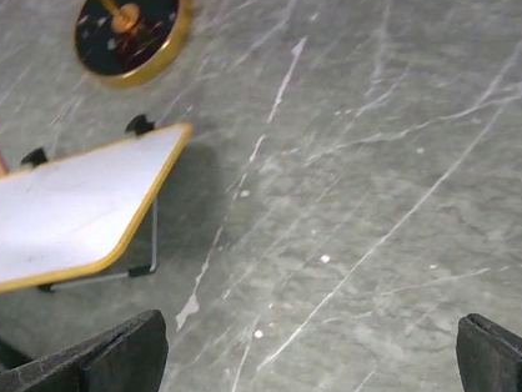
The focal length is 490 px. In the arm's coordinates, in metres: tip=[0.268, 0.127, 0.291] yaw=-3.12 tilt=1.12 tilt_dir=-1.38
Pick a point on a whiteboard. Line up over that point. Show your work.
Whiteboard: at (53, 222)
Spot straight below the gripper: (432, 348)
Gap right in the image ≈ -0.316 m
Gap up in the image ≈ 0.107 m
Image right, in the arm's axes = (cos(yaw), sin(yaw)) = (cos(-3.12), sin(-3.12)) = (-1.000, -0.022)
Image up, in the arm's axes = (-sin(yaw), cos(yaw)) = (0.022, -1.000)
Move = gap right × image right + gap up × image up = -0.316 × (-1.000, -0.022) + 0.107 × (0.022, -1.000) = (0.318, -0.100) m
New position = tip + move = (0.268, 0.127) + (0.318, -0.100) = (0.586, 0.027) m
Distance to move = √(0.318² + (-0.100)²) = 0.333 m
Lined up before the move (within 0.02 m)? 0.333 ≥ 0.02, so no
